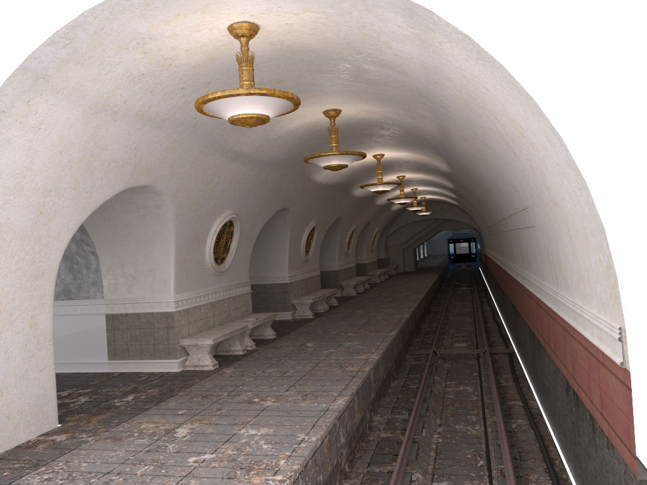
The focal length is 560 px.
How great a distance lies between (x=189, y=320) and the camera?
31.3 feet

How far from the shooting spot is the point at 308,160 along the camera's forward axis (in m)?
8.75

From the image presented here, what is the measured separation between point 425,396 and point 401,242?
77.6ft

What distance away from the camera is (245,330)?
10.3m

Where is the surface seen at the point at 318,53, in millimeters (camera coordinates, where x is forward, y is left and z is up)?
(6135, 59, 2065)

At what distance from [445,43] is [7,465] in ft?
17.7

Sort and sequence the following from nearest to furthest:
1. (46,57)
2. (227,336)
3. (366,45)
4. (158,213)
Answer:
(46,57) < (366,45) < (158,213) < (227,336)

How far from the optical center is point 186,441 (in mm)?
5640

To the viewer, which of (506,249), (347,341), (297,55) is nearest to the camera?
(297,55)

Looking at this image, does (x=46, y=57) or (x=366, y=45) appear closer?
(x=46, y=57)

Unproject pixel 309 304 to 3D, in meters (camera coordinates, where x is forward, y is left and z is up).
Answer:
(14.89, 0.38, -1.65)

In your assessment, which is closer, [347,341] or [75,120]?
[75,120]

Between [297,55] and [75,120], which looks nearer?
[75,120]

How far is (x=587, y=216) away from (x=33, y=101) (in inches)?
185

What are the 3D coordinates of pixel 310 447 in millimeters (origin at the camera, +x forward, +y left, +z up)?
(5237, 121, -1916)

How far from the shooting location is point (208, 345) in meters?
9.03

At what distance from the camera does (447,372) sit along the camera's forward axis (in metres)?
12.7

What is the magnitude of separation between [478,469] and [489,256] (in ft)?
57.0

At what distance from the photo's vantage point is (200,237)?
9783 mm

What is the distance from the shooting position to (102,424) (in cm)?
639

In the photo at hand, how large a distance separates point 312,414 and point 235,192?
5.16m

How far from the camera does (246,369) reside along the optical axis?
29.3 ft

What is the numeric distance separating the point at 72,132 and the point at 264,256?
9.46 metres
